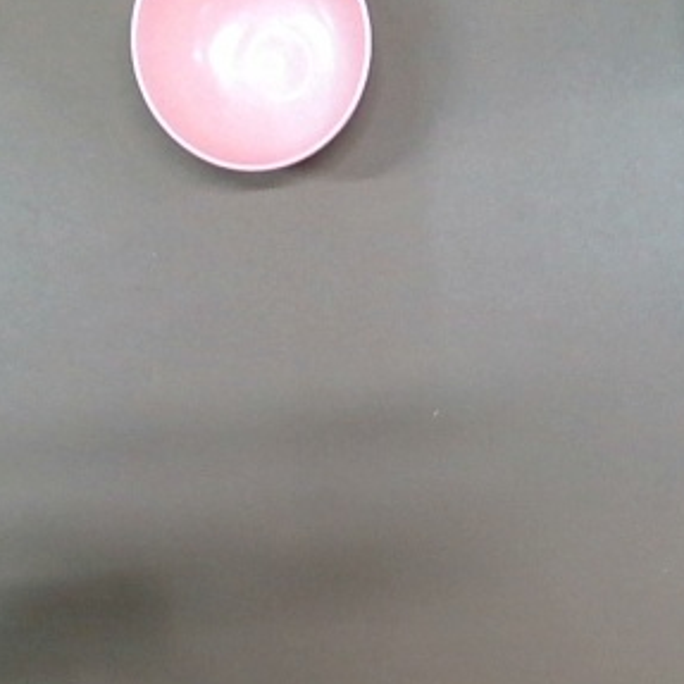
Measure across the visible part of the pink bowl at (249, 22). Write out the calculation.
Real size ≈ 13.3 cm
Opposite edges: (132, 39), (370, 39)
Size in the image = 370 − 132 = 238 px
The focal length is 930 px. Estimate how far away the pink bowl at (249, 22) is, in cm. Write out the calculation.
Depth = focal length × real size / size in the image = 930 × 13.3 / 238 = 52.0 cm
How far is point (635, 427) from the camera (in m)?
0.57
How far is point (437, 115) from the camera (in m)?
0.55
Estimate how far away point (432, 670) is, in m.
0.62
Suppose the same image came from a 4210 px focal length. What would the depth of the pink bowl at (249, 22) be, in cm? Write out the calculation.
Depth = focal length × real size / size in the image = 4210 × 13.3 / 238 = 235.3 cm
